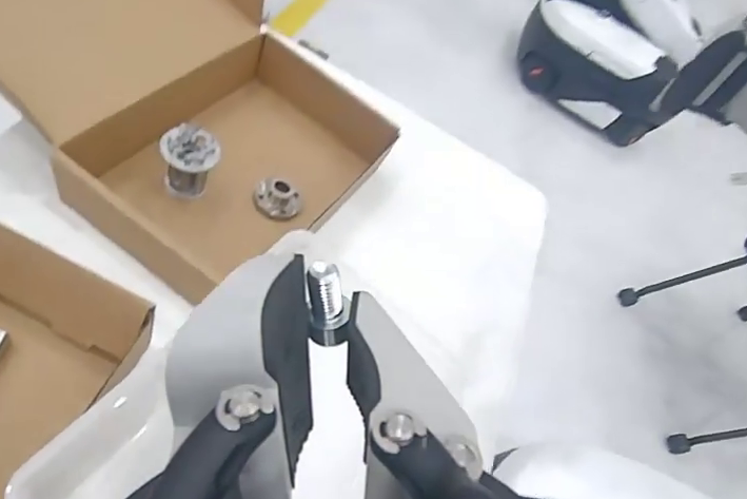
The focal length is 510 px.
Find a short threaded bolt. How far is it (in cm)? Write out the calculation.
Pixel: (321, 283)
Edges: (325, 263), (330, 346)
Size in pixels = √((330 − 325)² + (346 − 263)²) = 83 px
Physical size ≈ 2.2 cm
Depth = focal length × physical size ÷ size in pixels = 510 × 2.2 ÷ 83 = 13.5 cm
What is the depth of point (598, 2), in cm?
202.2
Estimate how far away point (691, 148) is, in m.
2.40
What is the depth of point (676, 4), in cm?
182.5
